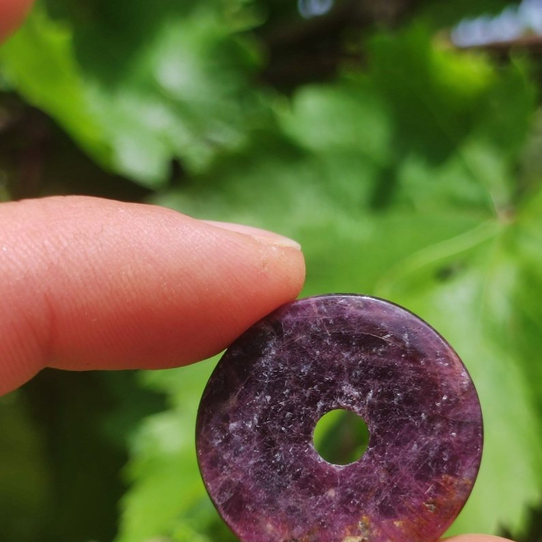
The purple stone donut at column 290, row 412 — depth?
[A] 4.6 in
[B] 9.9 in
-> [A]
